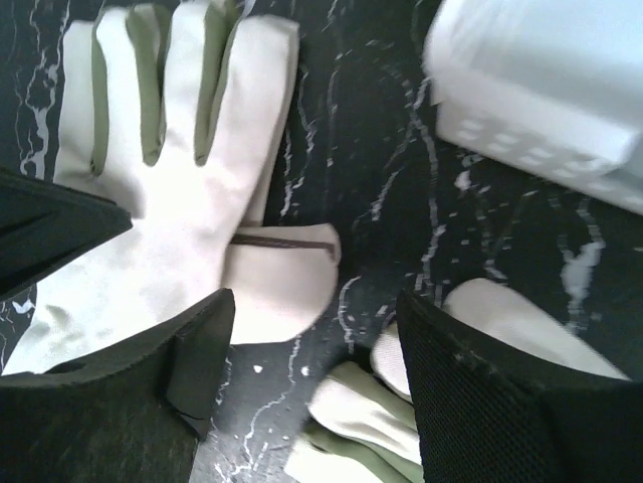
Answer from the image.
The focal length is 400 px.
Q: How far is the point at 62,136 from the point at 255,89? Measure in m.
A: around 0.123 m
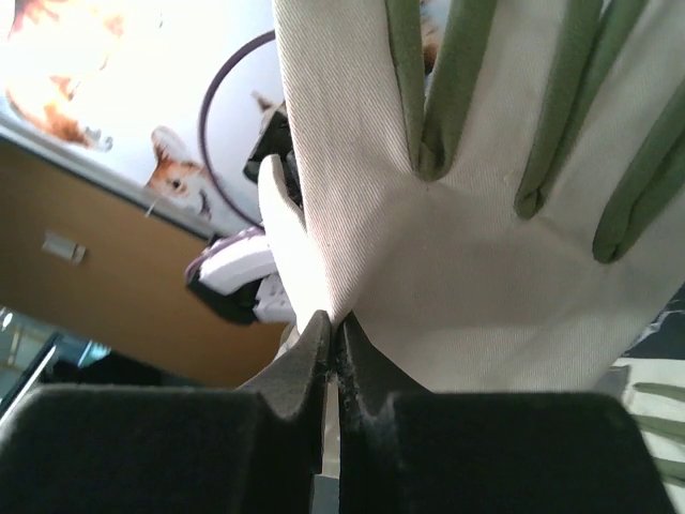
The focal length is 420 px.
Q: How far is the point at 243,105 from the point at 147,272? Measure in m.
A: around 0.638 m
